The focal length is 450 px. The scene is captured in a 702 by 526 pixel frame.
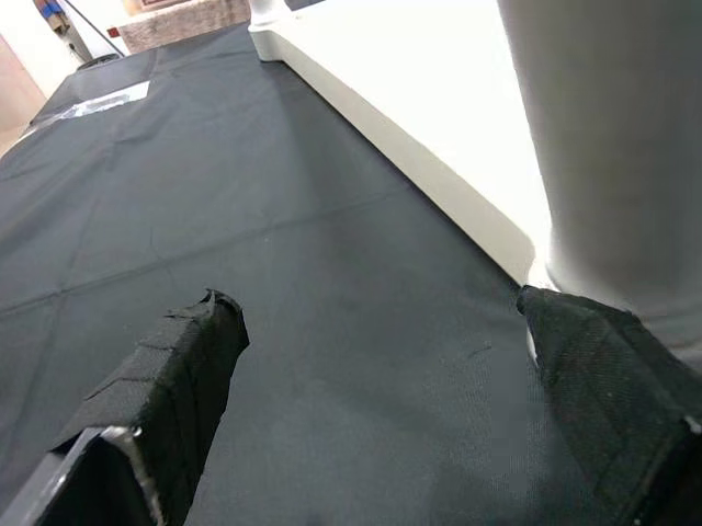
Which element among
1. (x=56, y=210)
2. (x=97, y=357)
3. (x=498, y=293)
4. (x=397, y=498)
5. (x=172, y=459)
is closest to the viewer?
(x=172, y=459)

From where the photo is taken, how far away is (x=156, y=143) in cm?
40.9

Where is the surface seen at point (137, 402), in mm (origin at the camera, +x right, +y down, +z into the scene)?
(-31, 20, 63)

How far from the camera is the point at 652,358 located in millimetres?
69

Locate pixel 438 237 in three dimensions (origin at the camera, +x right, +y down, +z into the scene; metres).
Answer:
(0.042, -0.014, 0.228)

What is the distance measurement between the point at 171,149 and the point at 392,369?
0.31 metres

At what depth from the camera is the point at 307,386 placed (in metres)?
0.18

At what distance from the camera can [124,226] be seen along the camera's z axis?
0.31 meters

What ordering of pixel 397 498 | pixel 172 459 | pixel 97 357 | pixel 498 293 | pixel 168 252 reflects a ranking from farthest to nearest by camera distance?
pixel 168 252 > pixel 97 357 > pixel 498 293 > pixel 397 498 > pixel 172 459

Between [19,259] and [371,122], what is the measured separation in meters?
0.27

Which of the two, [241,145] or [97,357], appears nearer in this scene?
[97,357]

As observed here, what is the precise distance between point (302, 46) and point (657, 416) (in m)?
0.43

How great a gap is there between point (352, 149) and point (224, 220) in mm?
102

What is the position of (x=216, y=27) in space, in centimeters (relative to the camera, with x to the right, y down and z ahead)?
(-32.0, -54.6, 102.1)

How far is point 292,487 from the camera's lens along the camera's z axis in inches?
6.07

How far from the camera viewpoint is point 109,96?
0.55 metres

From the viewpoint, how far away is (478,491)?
139 millimetres

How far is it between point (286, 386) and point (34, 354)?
0.502ft

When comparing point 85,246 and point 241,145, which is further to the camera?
point 241,145

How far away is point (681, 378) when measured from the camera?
0.214 feet

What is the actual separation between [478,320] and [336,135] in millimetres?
205

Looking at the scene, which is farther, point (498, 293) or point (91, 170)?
point (91, 170)

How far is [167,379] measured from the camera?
0.07 meters
